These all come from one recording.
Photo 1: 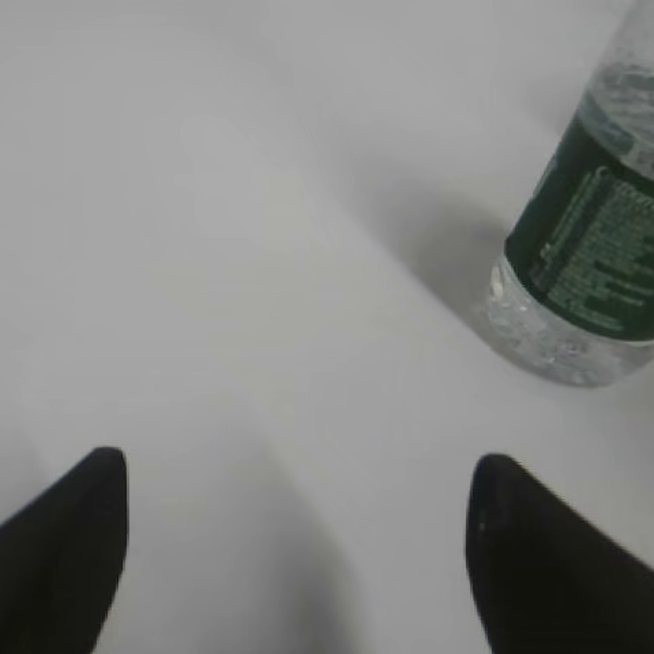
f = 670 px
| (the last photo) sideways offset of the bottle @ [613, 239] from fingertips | 2.8 inches to the right |
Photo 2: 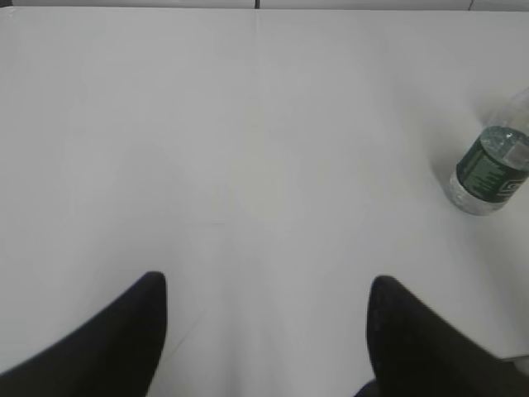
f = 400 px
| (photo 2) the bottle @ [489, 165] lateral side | right |
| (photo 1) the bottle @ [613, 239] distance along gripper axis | 2.1 inches |
